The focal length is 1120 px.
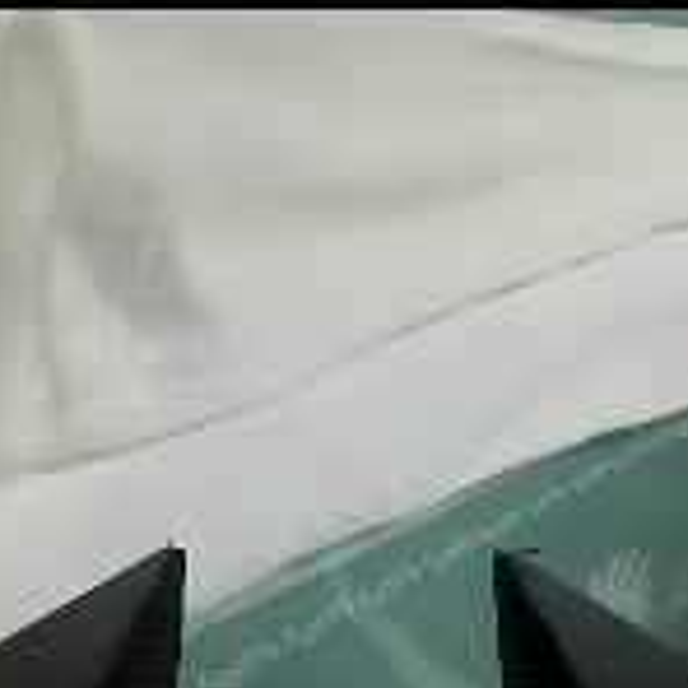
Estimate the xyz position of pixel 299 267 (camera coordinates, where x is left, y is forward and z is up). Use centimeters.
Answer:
(1.1, 28.3, 1.9)

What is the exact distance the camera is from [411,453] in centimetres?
34.8

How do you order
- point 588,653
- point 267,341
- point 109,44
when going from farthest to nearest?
point 267,341
point 109,44
point 588,653

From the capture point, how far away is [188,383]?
10.32 inches

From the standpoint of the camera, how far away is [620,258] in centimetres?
43.0

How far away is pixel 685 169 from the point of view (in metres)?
0.456

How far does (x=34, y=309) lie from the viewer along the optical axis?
22.3 centimetres

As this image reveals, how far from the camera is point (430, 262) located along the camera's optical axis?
328mm

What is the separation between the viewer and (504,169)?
34.7cm

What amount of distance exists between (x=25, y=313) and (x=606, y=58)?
0.775 feet

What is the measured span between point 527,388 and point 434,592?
0.261ft

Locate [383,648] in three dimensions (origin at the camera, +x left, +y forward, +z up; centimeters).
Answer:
(-1.3, 36.7, -10.2)

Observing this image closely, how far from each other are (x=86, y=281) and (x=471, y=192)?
0.142 metres

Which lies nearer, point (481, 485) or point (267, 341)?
point (267, 341)

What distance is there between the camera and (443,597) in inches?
15.37

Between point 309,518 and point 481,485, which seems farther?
point 481,485

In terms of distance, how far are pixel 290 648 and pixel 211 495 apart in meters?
0.071

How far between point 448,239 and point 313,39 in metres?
0.086

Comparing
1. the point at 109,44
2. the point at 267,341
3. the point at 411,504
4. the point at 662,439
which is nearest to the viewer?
the point at 109,44

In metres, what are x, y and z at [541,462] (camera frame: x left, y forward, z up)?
(-0.076, 0.425, -0.045)

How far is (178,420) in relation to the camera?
263mm

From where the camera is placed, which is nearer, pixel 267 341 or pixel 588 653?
pixel 588 653

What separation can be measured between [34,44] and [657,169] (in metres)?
0.288
